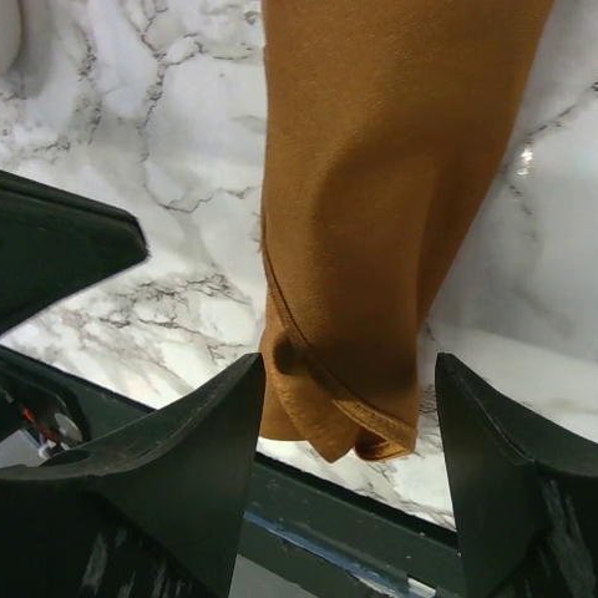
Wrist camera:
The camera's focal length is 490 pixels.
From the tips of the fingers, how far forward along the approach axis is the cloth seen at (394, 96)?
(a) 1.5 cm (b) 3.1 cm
a
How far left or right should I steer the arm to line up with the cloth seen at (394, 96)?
right: 1.1 cm
